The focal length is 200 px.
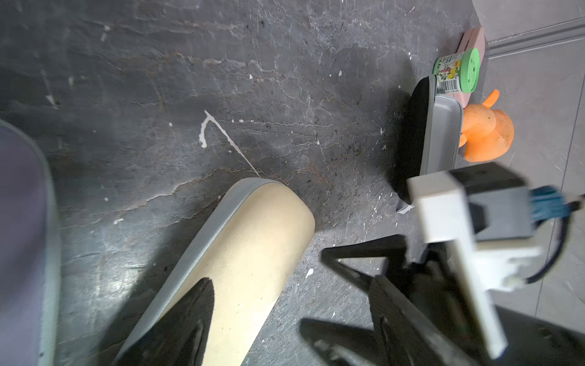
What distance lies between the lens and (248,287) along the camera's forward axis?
13.3cm

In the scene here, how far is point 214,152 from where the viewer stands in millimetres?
158

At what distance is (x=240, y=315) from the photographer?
13.1 cm

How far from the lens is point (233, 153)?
167mm

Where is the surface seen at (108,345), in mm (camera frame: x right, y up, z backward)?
(-119, -104, -133)

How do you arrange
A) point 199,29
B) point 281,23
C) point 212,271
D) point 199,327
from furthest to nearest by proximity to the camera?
1. point 281,23
2. point 199,29
3. point 212,271
4. point 199,327

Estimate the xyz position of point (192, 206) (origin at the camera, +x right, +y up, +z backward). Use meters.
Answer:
(-0.074, -0.022, -0.153)

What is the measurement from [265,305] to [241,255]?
42 millimetres

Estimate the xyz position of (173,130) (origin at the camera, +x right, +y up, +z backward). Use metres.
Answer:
(-0.080, 0.028, -0.140)

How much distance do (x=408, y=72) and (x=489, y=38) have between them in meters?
0.524

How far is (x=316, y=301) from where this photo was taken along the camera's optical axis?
256 millimetres

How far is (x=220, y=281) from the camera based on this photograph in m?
0.122

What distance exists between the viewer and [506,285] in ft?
0.361

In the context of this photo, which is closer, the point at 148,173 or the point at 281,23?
the point at 148,173

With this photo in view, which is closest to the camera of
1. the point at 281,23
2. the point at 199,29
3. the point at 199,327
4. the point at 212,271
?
the point at 199,327

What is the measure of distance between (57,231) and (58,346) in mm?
73

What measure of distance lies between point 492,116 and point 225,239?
0.588 meters

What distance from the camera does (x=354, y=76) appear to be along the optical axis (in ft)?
0.807

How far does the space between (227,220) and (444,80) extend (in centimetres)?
43.6

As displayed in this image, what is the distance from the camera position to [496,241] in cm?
10.2

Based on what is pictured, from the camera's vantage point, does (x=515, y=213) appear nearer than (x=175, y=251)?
Yes

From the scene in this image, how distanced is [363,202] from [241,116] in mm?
208

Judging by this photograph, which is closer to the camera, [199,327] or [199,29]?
[199,327]
